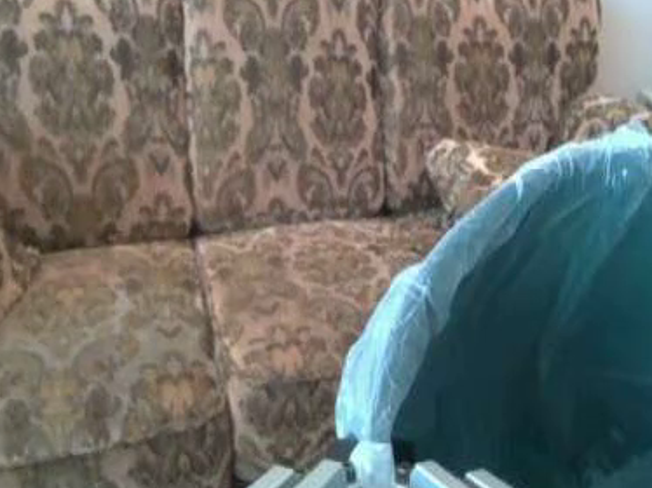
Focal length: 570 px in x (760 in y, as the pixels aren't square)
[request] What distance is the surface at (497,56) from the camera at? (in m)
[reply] 1.67m
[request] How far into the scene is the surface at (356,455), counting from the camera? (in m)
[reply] 0.19m
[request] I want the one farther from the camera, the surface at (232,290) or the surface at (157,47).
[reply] the surface at (157,47)
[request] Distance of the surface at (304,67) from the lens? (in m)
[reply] 1.52m
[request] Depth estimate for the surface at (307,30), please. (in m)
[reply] 1.52m
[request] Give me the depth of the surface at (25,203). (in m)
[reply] 1.34m
